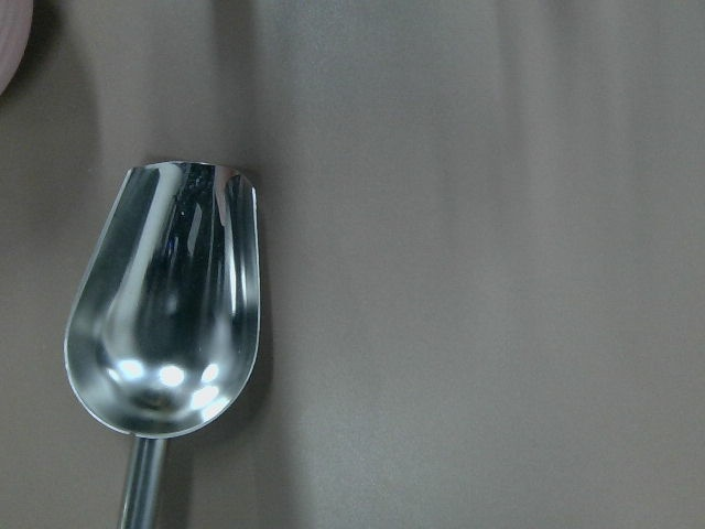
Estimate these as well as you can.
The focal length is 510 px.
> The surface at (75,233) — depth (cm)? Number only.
29.4
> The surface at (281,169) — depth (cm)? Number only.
29.4
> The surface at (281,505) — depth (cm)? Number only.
30.1
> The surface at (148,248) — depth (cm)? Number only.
26.6
